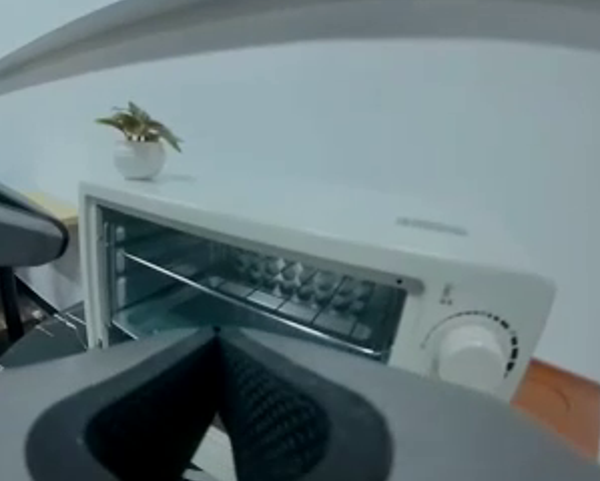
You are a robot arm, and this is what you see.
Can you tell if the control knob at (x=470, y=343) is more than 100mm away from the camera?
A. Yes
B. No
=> A. Yes
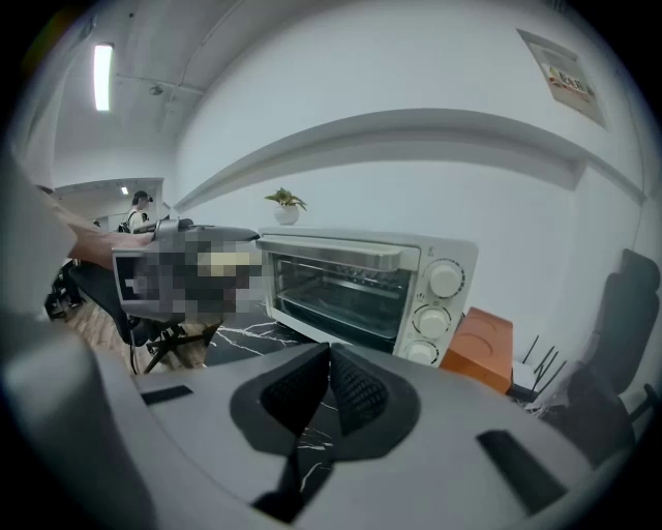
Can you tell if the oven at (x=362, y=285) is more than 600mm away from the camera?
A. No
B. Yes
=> A. No
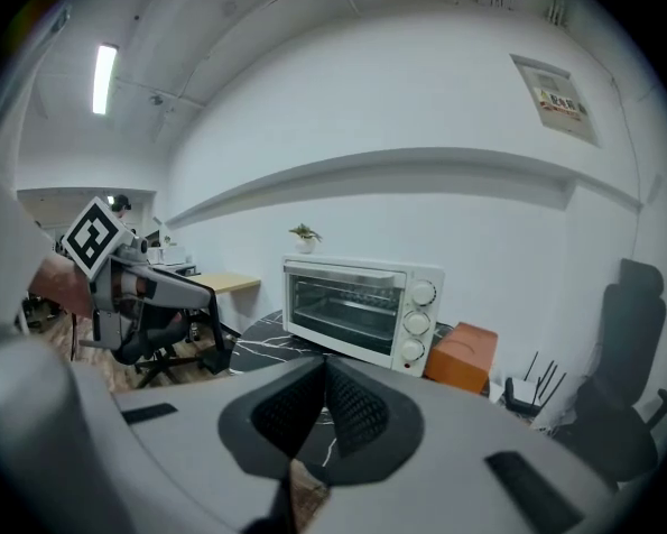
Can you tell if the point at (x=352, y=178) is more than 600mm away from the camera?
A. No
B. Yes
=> B. Yes
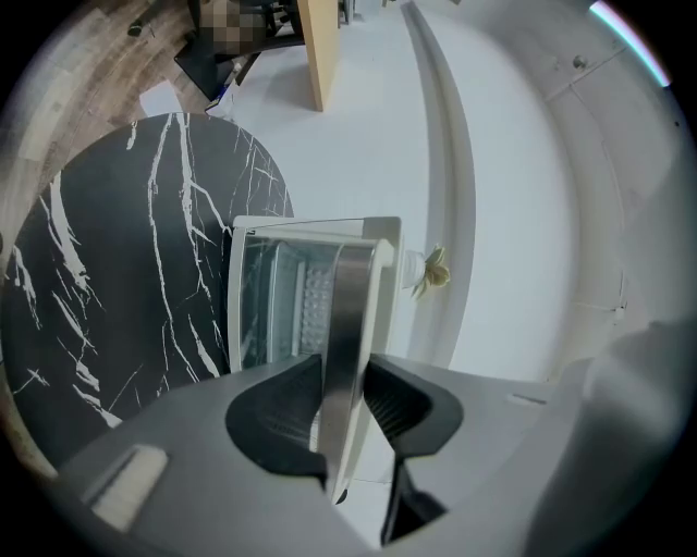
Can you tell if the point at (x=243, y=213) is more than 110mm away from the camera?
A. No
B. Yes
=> B. Yes
